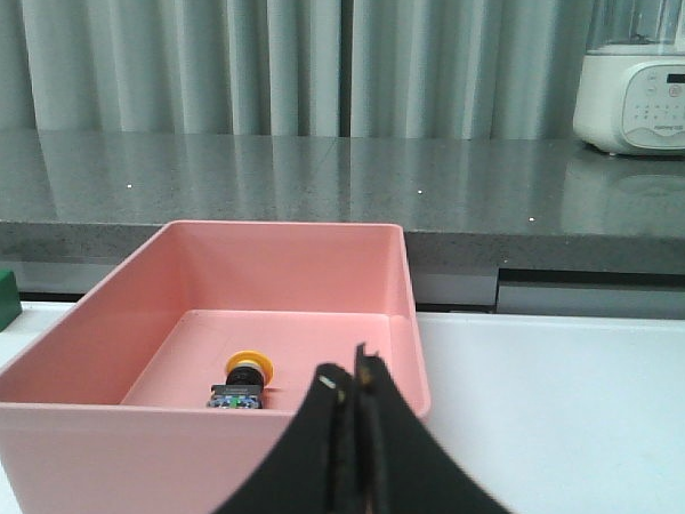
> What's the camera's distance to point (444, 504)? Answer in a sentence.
Point (444, 504) has a depth from the camera of 2.6 inches.
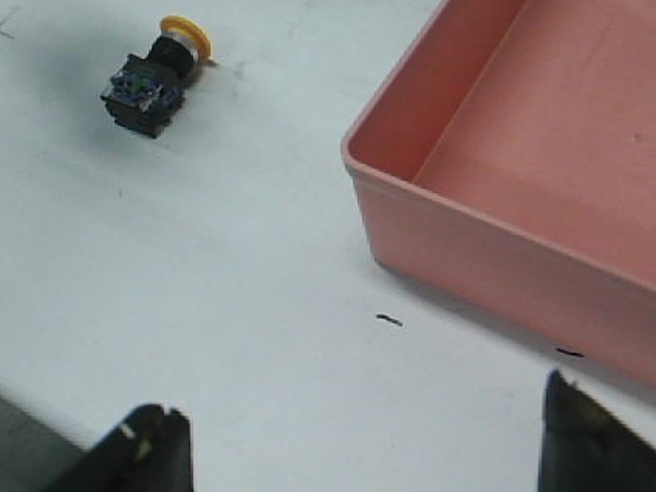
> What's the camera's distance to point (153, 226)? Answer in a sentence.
Point (153, 226) has a depth from the camera of 18.4 inches.
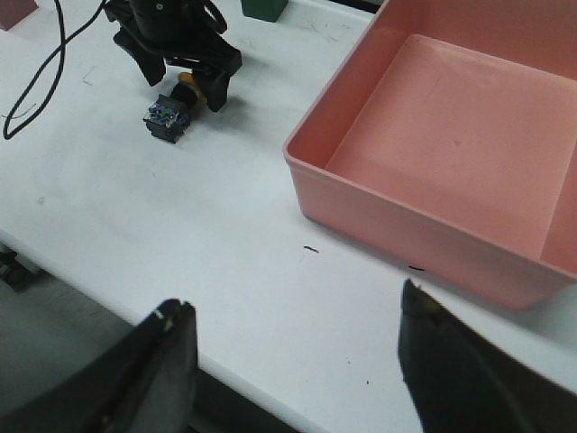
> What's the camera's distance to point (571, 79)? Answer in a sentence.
Point (571, 79) has a depth from the camera of 20.0 inches.
